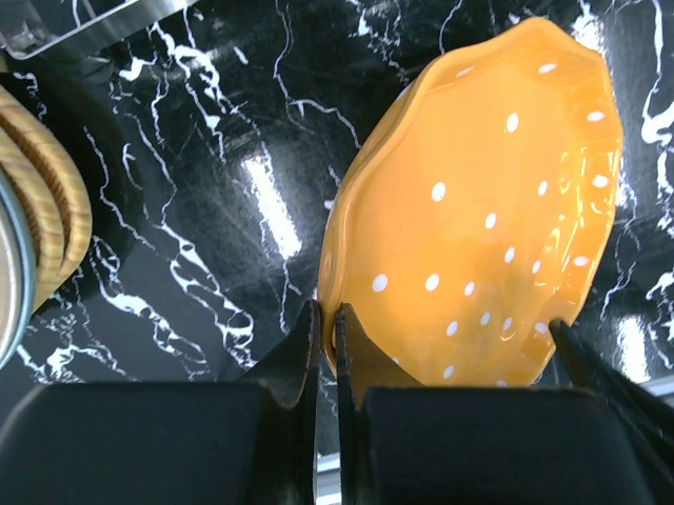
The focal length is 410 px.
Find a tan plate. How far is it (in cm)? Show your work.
Position in the image: (34, 194)
Edges: (14, 143), (56, 274)
Size in the image = √((56 - 14)² + (274 - 143)²) = 138 px
True size ≈ 7.4 cm
Depth = focal length · true size / size in the image = 410 · 7.4 / 138 = 22.0 cm
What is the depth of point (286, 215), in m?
0.255
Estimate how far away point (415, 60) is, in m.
0.218
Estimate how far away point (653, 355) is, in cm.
28.2
